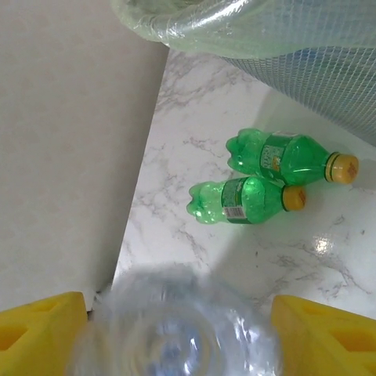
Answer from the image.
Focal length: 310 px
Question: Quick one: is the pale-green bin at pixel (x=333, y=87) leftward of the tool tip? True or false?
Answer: False.

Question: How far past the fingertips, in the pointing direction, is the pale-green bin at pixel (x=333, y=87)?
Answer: 11.6 centimeters.

